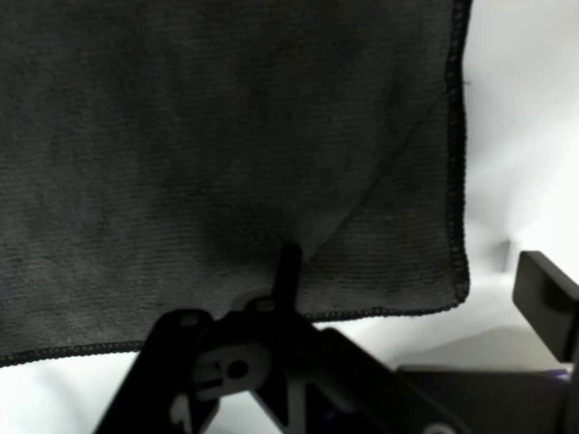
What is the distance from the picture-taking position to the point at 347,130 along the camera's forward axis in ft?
0.479

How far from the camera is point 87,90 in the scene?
147 mm

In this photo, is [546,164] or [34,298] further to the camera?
[34,298]

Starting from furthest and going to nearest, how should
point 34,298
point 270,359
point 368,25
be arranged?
point 34,298
point 368,25
point 270,359

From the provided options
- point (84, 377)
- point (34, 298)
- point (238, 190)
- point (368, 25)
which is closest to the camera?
point (368, 25)

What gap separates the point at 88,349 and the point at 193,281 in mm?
55

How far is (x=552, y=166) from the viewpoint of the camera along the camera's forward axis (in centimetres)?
15.2

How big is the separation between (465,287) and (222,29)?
0.404ft

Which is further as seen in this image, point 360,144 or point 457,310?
point 457,310

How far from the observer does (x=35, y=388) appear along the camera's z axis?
19.8 cm

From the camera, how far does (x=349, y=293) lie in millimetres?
168

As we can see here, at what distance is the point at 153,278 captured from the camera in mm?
170

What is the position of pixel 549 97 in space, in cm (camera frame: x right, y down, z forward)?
(8.8, -4.1, 14.3)

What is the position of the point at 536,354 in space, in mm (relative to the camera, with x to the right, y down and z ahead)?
(108, 60, 185)

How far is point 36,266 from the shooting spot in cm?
17.0

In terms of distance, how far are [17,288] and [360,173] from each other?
0.441 ft

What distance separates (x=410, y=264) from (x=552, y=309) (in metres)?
0.048

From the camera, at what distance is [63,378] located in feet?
0.643

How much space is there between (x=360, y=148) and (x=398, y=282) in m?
0.053

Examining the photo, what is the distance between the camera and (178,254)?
0.166m

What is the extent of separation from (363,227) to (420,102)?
0.155 ft

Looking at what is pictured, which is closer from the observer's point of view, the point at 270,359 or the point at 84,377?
the point at 270,359

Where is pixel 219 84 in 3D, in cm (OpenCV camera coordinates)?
(-2.2, -4.2, 14.3)
